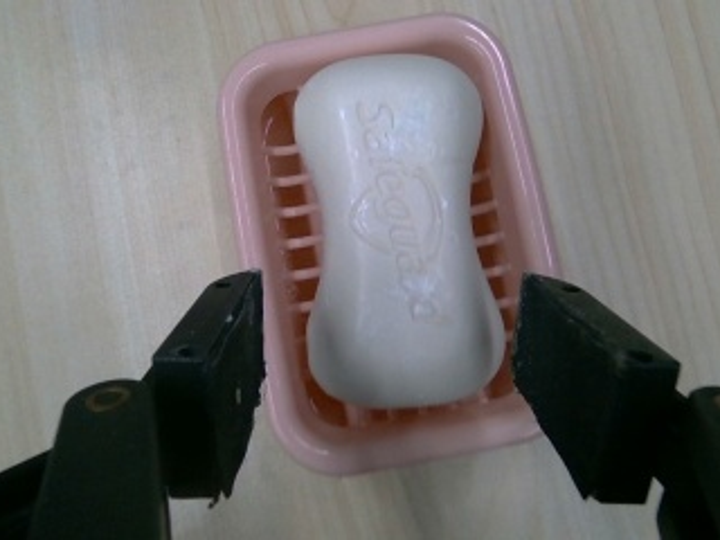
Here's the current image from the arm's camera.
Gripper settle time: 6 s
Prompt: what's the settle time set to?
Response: 6 seconds

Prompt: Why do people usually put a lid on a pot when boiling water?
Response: It traps heat so the water boils faster.

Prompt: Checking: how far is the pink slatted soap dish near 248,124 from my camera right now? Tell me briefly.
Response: The pink slatted soap dish near 248,124 is at a depth of 0.141 metres.

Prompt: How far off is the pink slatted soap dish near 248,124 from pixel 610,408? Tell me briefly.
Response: Pixel 610,408 and the pink slatted soap dish near 248,124 sit about 0.116 metres from each other.

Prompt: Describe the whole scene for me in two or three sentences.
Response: A white bar of soap with embossed lettering sits in a pink slatted dish on a light wood-grain surface. Two black gripper jaws reach in from the lower left and lower right, on either side of the dish.

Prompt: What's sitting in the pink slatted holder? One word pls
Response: Soap

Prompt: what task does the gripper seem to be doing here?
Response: It looks like the gripper is lined up to grasp the soap or its dish.

